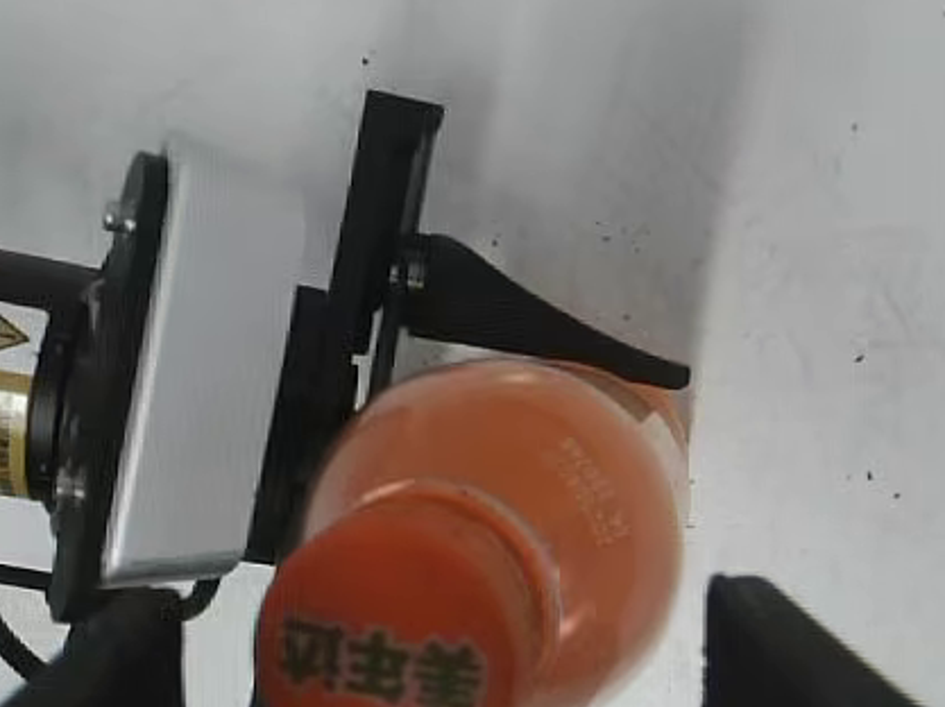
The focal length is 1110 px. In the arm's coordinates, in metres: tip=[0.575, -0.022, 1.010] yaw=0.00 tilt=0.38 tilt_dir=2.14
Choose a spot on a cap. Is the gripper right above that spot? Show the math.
Cap: at (397, 651)
Going straight down, the gripper lands at: (445, 668)
Gap right in the picture ≈ -0.003 m
Gap up in the picture ≈ 0.004 m
Picture right, in the arm's axes = (cos(yaw), sin(yaw)) = (cos(0.00), sin(0.00)) = (1.000, 0.000)
Picture up, in the arm's axes = (-sin(yaw), cos(yaw)) = (0.000, 1.000)
Move = gap right × picture right + gap up × picture up = -0.003 × (1.000, 0.000) + 0.004 × (0.000, 1.000) = (-0.003, 0.004) m
New position = tip + move = (0.575, -0.022) + (-0.003, 0.004) = (0.572, -0.018) m
Distance to move = √((-0.003)² + 0.004²) = 0.005 m
Lined up (within 0.02 m)? 0.005 < 0.02, so yes
